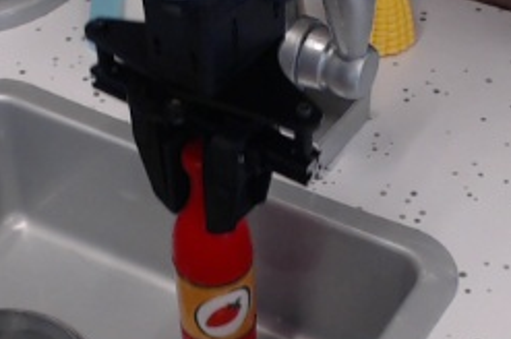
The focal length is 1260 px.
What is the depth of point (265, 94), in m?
0.435
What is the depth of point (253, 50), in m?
0.444
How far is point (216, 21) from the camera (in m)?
0.416
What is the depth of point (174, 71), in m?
0.437
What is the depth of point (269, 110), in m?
0.429
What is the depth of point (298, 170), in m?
0.441
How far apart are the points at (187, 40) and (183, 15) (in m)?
0.010
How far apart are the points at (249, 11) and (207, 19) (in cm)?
2.4
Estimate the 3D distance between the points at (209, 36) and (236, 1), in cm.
1.6
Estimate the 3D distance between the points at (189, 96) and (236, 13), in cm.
3.4
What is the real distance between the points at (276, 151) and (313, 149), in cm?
1.3
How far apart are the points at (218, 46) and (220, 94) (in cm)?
1.9
